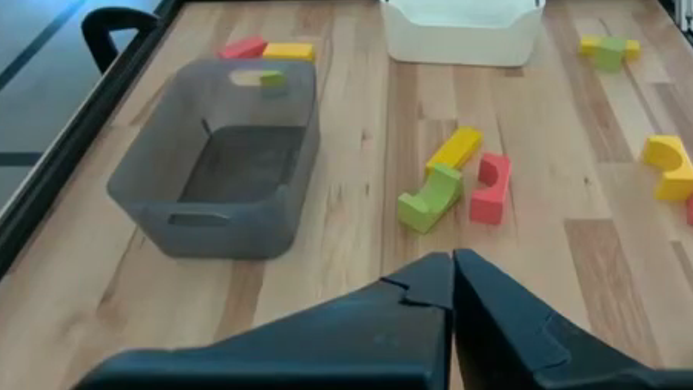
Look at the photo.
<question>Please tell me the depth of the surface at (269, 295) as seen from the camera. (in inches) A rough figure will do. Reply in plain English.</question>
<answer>Measured from the camera, the surface at (269, 295) is 16 in away.</answer>
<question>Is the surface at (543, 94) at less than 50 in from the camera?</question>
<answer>yes</answer>
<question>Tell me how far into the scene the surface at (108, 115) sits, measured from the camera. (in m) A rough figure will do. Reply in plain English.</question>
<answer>The surface at (108, 115) appears at a camera distance of 0.60 m.</answer>
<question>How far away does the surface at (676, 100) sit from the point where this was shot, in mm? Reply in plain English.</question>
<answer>From the viewpoint of this photo, the surface at (676, 100) is 527 mm away.</answer>
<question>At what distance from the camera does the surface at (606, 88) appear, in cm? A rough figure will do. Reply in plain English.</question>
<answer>The range from the camera to the surface at (606, 88) is 55 cm.</answer>
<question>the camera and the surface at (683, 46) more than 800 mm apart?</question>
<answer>no</answer>
